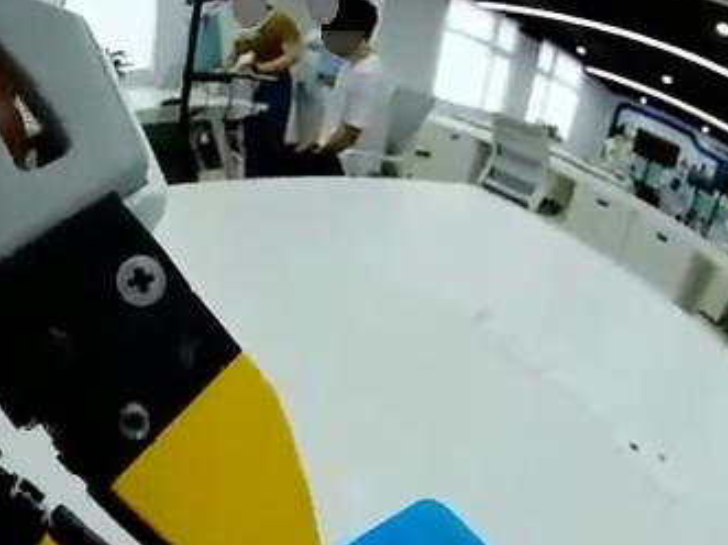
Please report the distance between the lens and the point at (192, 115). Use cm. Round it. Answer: I'd estimate 192 cm.
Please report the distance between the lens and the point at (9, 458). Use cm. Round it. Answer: 20 cm from the camera.
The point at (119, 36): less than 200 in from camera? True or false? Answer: True
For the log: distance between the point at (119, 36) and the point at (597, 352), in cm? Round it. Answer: Roughly 392 cm in a straight line.
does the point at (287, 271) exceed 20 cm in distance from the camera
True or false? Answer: True
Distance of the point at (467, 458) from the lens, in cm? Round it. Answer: It's about 28 cm away.
